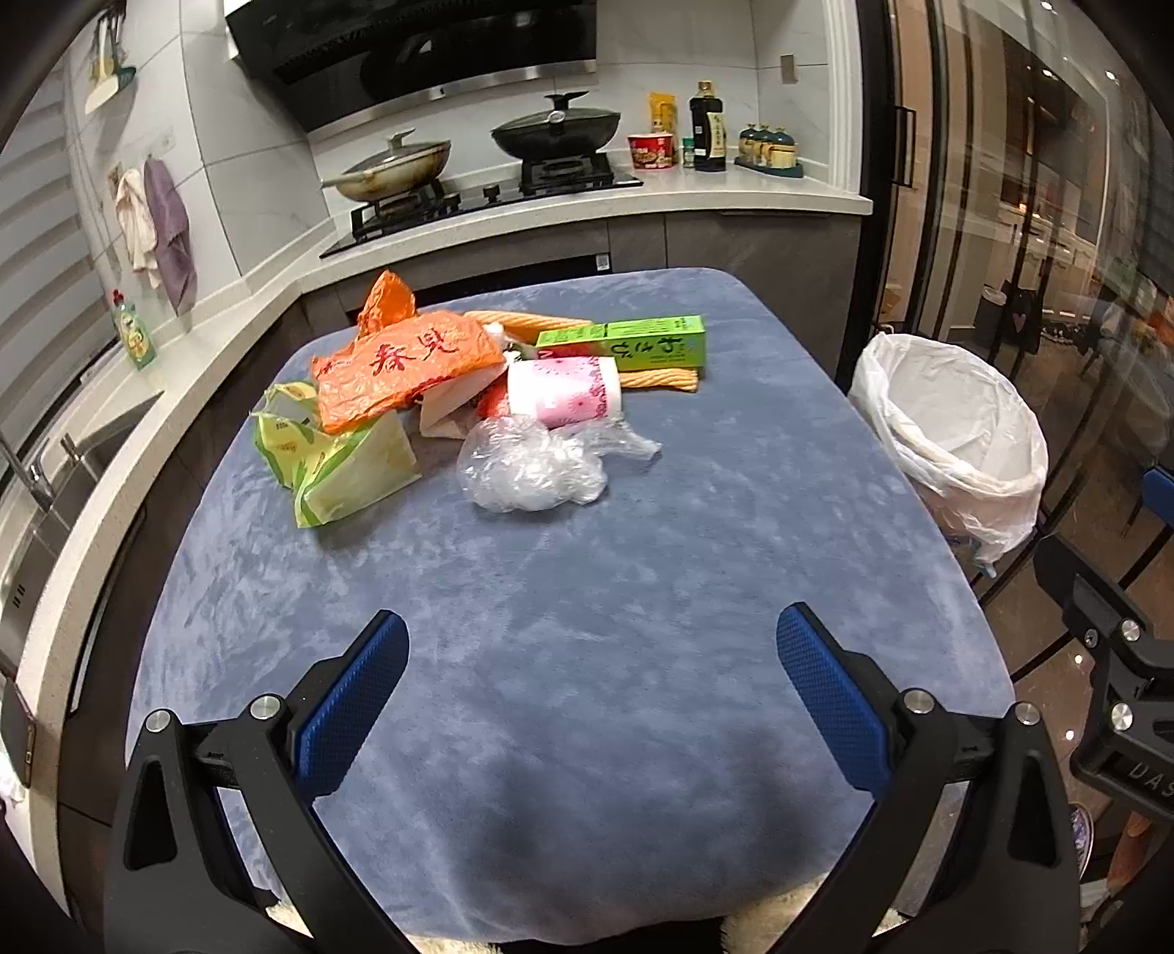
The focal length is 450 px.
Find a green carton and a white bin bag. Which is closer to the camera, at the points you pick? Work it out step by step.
Green carton: pixel (650, 343), depth: about 37.2 cm
White bin bag: pixel (952, 422), depth: about 45.9 cm
Compare the depths: 37.2 < 45.9
Closer to the camera: green carton
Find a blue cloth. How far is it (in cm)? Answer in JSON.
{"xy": [596, 750], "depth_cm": 19.8}
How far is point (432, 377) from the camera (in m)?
0.30
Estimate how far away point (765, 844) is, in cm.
15.1
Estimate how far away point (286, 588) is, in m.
0.28
